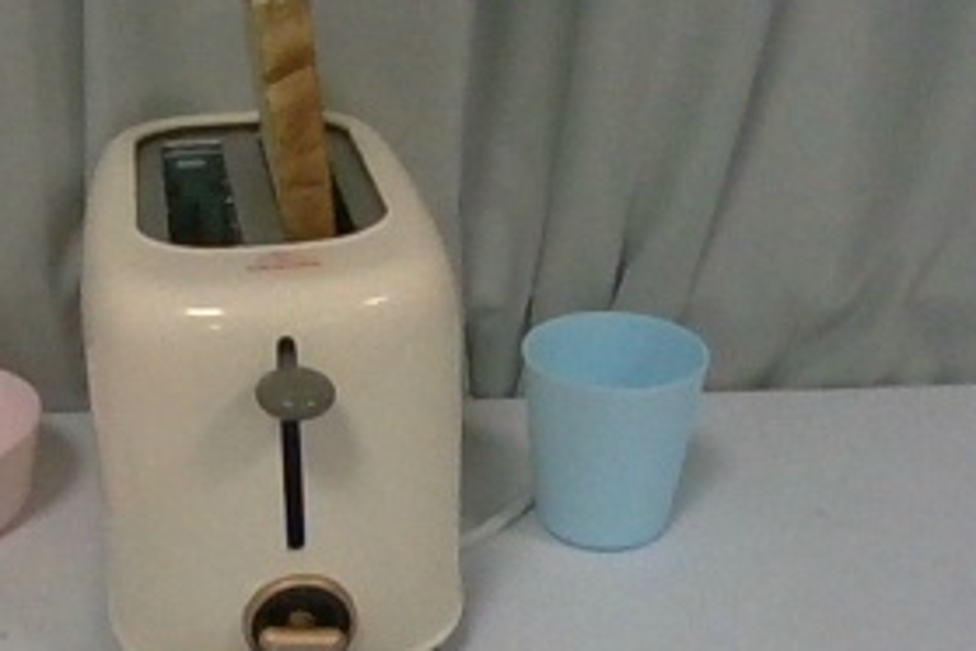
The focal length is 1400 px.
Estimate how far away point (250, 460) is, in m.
0.456
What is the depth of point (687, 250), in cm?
66.6
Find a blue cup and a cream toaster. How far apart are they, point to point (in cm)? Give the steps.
Blue cup: at (599, 495), depth ≈ 58.4 cm
Cream toaster: at (274, 376), depth ≈ 42.7 cm
Difference across the image ≈ 13.9 cm
Depth difference = 58.4 - 42.7 = 15.7 cm
Straight-line distance = √(difference across the image² + depth difference²) = √(13.9² + 15.7²) = 21.0 cm
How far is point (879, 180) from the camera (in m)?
0.660
